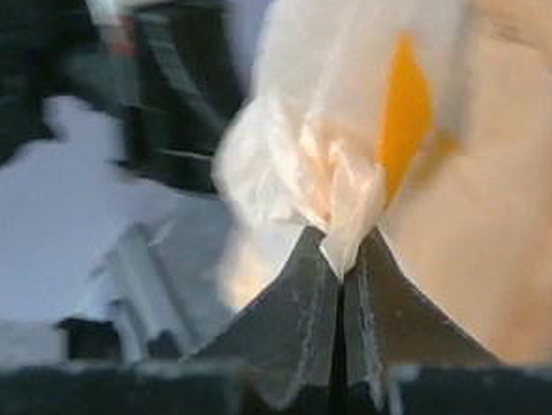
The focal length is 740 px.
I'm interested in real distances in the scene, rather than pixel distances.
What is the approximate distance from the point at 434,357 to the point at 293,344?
16 mm

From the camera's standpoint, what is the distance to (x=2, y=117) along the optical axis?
444mm

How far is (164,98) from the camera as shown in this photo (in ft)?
1.275

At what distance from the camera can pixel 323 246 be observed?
123 millimetres

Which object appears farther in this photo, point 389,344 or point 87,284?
point 87,284

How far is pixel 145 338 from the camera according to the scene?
2.780ft

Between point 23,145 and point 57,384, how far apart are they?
0.450 m

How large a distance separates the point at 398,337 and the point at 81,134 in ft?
2.846

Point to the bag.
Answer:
(398, 89)

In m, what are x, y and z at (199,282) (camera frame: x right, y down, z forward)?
(-0.080, 0.080, 0.823)

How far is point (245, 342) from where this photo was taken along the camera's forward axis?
3.43 inches

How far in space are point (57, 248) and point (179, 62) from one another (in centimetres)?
65.1

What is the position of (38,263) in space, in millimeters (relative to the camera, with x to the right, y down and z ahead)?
(-296, 68, 972)

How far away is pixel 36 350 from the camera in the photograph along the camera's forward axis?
0.636 meters

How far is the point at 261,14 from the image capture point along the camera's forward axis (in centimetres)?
92.3

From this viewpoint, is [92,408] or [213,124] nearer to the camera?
[92,408]

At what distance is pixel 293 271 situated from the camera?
112 millimetres

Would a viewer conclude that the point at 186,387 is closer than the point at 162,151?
Yes
